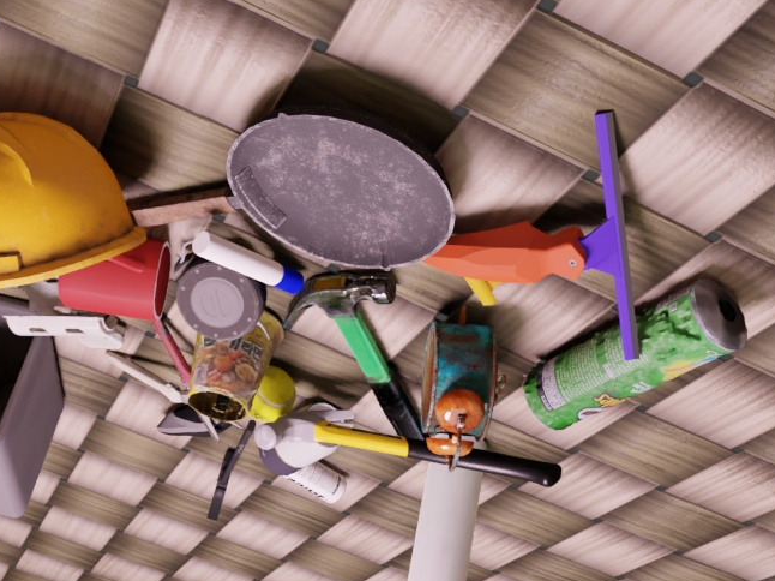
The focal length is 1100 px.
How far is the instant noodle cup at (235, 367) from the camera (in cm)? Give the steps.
Opposite edges: (264, 311), (215, 420)
Physical size parallel to the image plane ≈ 13.0 cm
Apparent size = sqrt((264 - 215)^2 + (420 - 311)^2) = 120 px
Depth = focal length * physical size / apparent size = 1100 * 13.0 / 120 = 119.2 cm
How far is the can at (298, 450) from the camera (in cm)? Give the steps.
Opposite edges: (262, 459), (350, 411)
Physical size parallel to the image plane ≈ 12.2 cm
Apparent size = sqrt((350 - 262)^2 + (459 - 411)^2) = 100 px
Depth = focal length * physical size / apparent size = 1100 * 12.2 / 100 = 134.2 cm
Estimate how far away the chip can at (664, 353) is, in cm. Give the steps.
Opposite edges: (531, 411), (738, 304)
Physical size parallel to the image plane ≈ 22.3 cm
Apparent size = sqrt((738 - 531)^2 + (411 - 304)^2) = 233 px
Depth = focal length * physical size / apparent size = 1100 * 22.3 / 233 = 105.3 cm
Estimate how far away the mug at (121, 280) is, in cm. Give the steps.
Opposite edges: (58, 280), (168, 280)
Physical size parallel to the image plane ≈ 11.0 cm
Apparent size = 168 - 58 = 110 px
Depth = focal length * physical size / apparent size = 1100 * 11.0 / 110 = 110.0 cm
